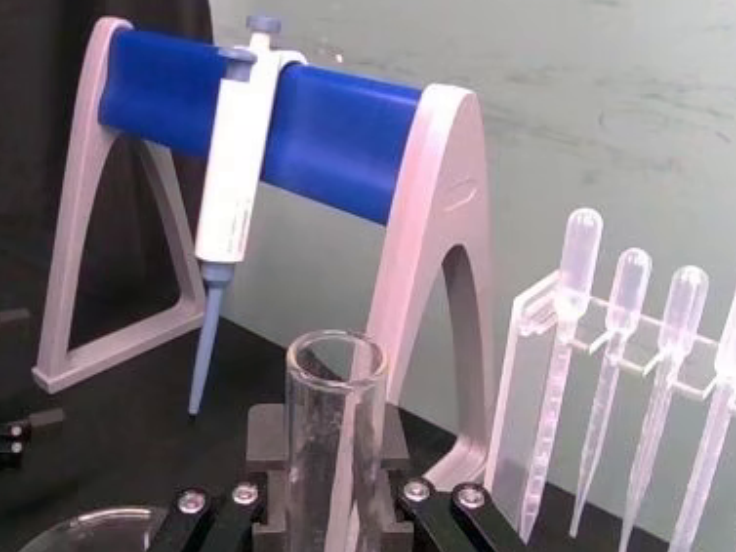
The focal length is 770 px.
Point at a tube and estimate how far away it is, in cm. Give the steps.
Pixel: (336, 367)
Endpoints: (288, 458), (380, 459)
Apparent size = √((380 − 288)² + (459 − 458)²) = 92 px
Real size ≈ 1.7 cm
Distance from the camera = focal length × real size / apparent size = 770 × 1.7 / 92 = 14.2 cm
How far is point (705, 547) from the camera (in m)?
0.766
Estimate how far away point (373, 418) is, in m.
0.140
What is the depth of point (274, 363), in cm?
62.9
